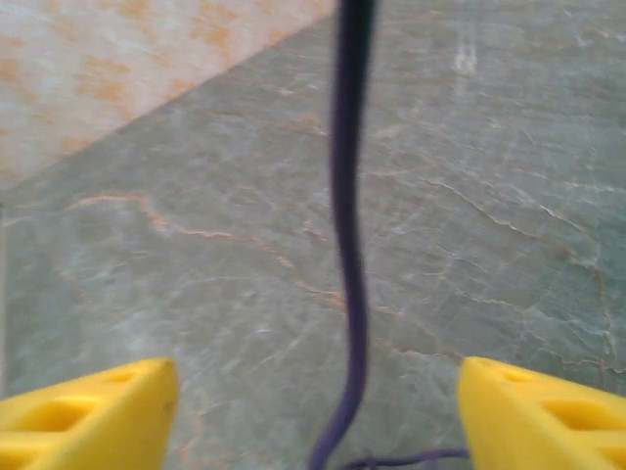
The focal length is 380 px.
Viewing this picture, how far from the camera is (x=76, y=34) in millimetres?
374

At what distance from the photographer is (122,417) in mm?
70

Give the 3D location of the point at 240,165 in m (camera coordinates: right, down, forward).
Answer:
(-0.061, -0.053, 0.306)

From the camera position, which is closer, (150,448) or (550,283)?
(150,448)

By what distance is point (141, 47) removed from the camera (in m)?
0.41

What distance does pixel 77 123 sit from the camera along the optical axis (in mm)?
413

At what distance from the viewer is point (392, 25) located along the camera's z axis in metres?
0.40

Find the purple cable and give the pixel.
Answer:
(351, 246)

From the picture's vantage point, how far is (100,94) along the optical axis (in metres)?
0.41

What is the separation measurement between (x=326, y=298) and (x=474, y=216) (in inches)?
3.78

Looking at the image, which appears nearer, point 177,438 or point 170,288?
point 177,438

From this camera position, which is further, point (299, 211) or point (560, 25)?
point (560, 25)

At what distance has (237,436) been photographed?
0.17 m

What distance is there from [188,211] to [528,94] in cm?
26.2

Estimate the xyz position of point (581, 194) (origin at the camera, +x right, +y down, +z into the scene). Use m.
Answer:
(0.145, -0.021, 0.208)

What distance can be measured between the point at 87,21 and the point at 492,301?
1.432 ft

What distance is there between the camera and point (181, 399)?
0.19 meters

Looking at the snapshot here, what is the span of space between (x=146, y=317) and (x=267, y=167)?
13.7 cm
